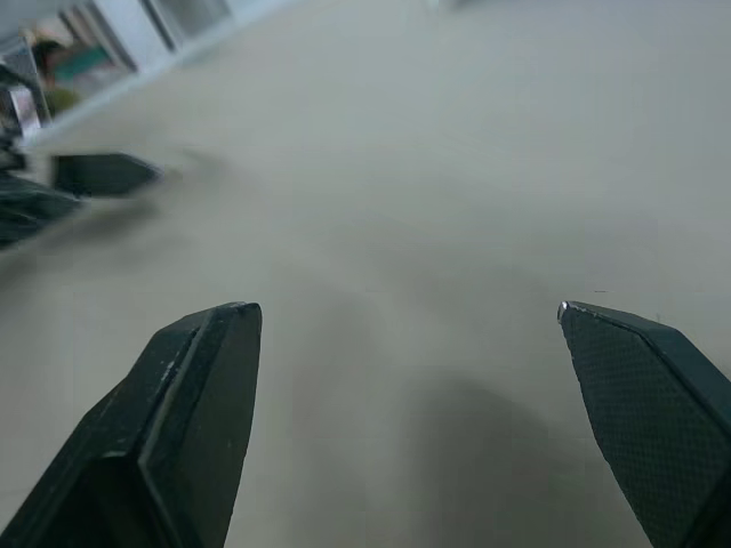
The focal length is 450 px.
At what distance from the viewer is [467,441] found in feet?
0.336

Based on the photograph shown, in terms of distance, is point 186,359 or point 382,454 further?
point 382,454

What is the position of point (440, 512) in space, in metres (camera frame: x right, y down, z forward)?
(0.015, 0.049, 0.092)

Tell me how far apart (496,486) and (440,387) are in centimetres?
3.0

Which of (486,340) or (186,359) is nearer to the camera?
(186,359)

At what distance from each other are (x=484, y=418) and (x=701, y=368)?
4.9cm

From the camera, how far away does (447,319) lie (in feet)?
0.434

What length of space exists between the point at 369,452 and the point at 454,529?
0.026m

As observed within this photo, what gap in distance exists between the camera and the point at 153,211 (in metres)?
0.279

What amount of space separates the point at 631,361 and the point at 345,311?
9.0 centimetres

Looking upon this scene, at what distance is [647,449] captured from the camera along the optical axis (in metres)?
0.069

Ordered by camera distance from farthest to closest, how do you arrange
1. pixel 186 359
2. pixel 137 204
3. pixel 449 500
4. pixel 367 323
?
pixel 137 204 > pixel 367 323 > pixel 449 500 > pixel 186 359

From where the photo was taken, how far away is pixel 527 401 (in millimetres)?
102

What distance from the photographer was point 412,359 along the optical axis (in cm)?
12.5

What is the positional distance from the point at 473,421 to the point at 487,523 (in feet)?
0.080

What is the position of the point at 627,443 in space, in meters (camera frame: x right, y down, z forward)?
(0.043, 0.028, 0.074)

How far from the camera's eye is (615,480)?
82 millimetres

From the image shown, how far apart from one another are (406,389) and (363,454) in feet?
0.068

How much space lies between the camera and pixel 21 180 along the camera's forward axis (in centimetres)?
25.1

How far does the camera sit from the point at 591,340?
0.086 meters

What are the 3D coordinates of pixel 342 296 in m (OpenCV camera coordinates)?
(-0.009, 0.007, 0.154)

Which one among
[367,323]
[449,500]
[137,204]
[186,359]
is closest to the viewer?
[186,359]
